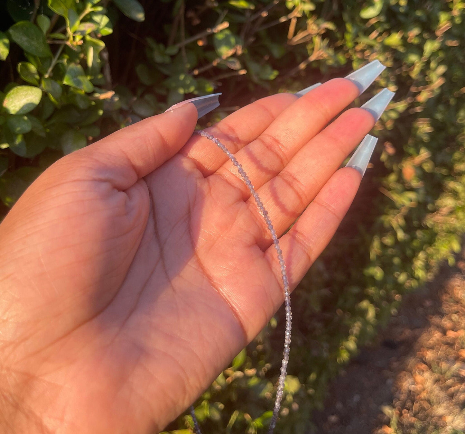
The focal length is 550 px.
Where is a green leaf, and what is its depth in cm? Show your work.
Position in the image: (30, 38)
Edge pixels: (13, 24), (51, 55)
Size in the image = √((51 - 13)² + (55 - 24)²) = 49 px
Actual size ≈ 3.1 cm
Depth = focal length × actual size / size in the image = 550 × 3.1 / 49 = 34.8 cm
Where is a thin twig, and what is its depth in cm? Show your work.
Position in the image: (204, 34)
Edge pixels: (173, 46), (228, 23)
Size in the image = √((228 - 173)² + (46 - 23)²) = 60 px
Actual size ≈ 4.6 cm
Depth = focal length × actual size / size in the image = 550 × 4.6 / 60 = 42.2 cm
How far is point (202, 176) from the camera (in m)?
0.43
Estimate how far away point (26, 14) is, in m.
0.36
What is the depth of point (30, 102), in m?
0.35
